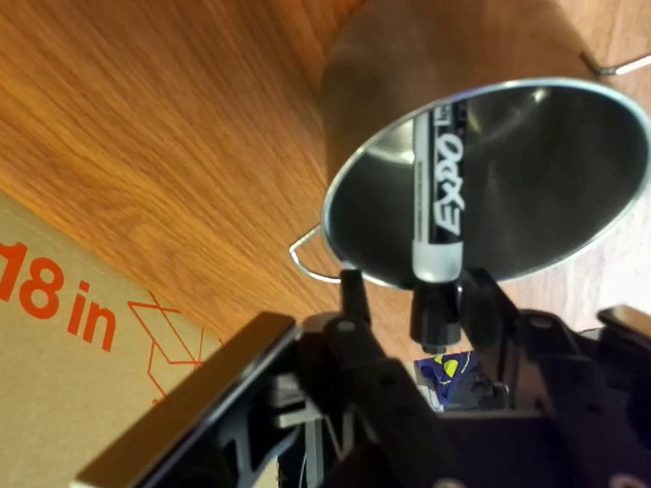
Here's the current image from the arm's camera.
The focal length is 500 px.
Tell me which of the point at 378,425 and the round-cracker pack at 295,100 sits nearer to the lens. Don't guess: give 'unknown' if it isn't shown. unknown
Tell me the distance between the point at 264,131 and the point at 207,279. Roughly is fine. 132 millimetres
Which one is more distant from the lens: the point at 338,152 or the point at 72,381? the point at 72,381
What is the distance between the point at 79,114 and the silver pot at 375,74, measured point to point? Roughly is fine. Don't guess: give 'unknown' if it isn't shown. 129 millimetres
